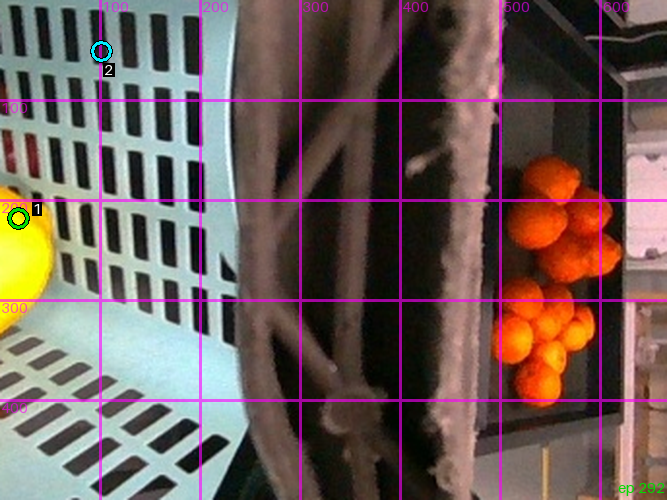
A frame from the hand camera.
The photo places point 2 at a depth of 15.5 cm.
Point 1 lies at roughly 16.9 cm from the camera.
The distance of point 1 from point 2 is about 4.3 cm.
